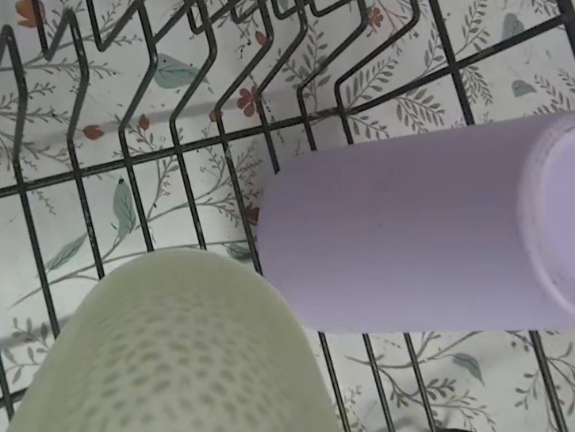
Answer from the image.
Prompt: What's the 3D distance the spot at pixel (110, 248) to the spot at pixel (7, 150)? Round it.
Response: 7cm.

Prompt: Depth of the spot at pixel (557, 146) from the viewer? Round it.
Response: 17cm.

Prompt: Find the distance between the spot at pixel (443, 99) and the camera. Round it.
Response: 38cm.

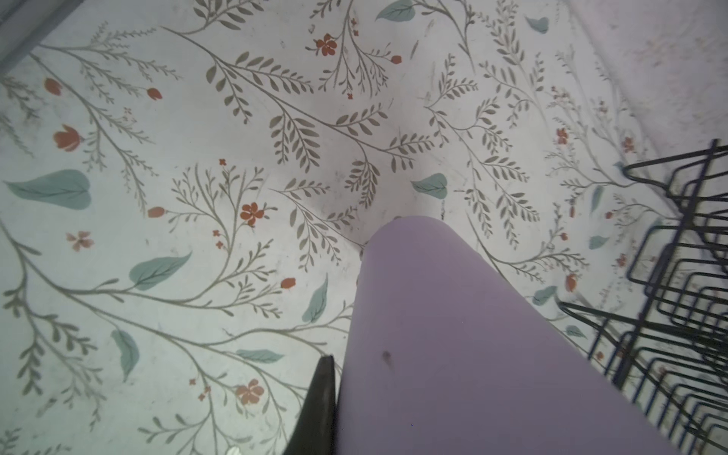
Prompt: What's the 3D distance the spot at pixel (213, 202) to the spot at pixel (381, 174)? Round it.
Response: 11cm.

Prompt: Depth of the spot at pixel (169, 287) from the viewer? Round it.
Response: 15cm.

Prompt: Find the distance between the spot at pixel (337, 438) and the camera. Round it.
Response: 6cm.

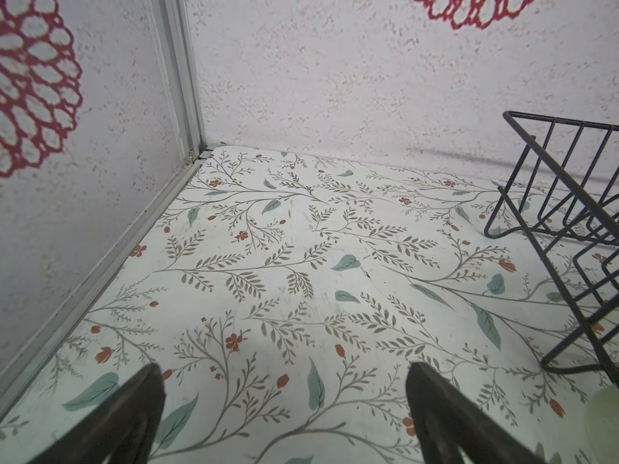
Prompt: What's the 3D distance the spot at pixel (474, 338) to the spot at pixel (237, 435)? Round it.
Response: 20cm.

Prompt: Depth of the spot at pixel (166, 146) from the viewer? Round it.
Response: 40cm.

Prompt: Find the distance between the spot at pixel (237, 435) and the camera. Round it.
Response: 16cm.

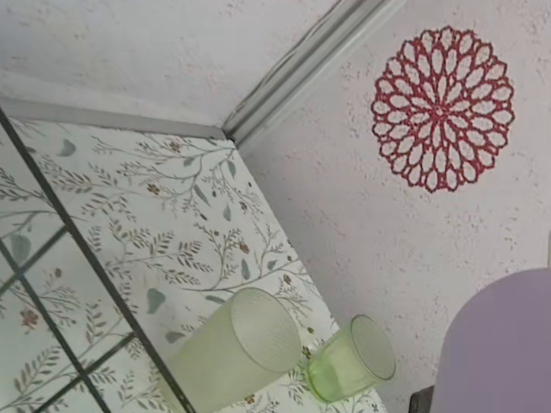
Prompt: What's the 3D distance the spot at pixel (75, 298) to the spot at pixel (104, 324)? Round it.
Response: 3cm.

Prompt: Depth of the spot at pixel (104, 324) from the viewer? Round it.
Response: 49cm.

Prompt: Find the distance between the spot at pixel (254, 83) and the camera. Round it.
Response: 83cm.

